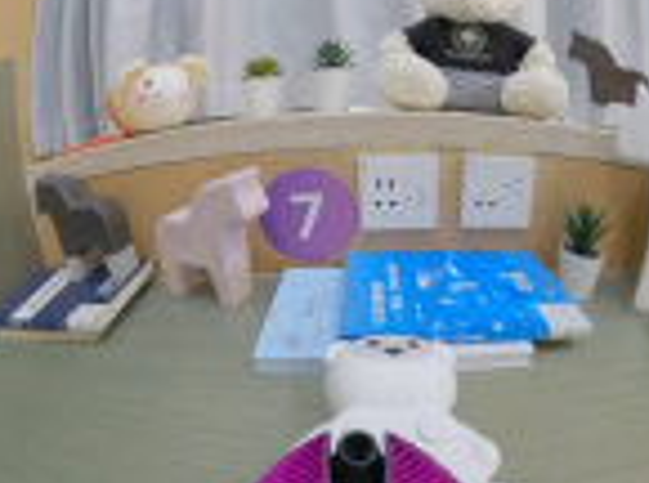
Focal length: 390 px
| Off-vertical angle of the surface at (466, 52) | 14 degrees |
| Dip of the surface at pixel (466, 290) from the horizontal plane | 1 degree |
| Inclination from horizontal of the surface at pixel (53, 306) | 1 degree |
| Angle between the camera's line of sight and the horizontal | 22 degrees |
